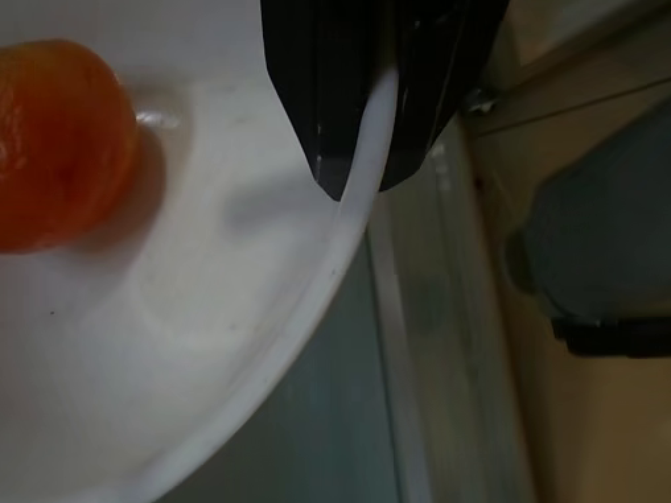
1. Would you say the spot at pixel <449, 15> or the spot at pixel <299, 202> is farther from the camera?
I think the spot at pixel <299, 202>.
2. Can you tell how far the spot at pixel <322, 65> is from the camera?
I'd estimate 6.8 cm.
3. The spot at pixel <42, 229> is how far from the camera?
12.5 cm, roughly.
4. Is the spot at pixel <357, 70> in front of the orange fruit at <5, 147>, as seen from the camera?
Yes.
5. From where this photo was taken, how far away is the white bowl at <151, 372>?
12.9 cm or so.
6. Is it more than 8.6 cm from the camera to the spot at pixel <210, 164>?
Yes.
